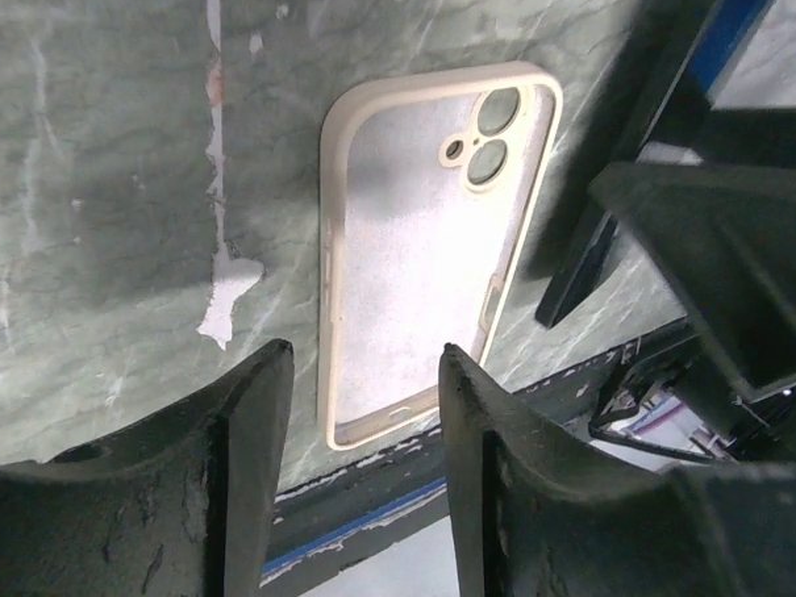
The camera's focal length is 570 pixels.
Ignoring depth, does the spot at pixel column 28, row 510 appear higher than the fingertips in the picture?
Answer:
No.
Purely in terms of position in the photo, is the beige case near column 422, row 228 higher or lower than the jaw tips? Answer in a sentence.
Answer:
The beige case near column 422, row 228 is higher in the photo.
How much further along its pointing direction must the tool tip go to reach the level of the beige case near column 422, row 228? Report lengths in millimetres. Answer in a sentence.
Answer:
Along the tool axis, the beige case near column 422, row 228 sits beyond the tool tip by 53 millimetres.
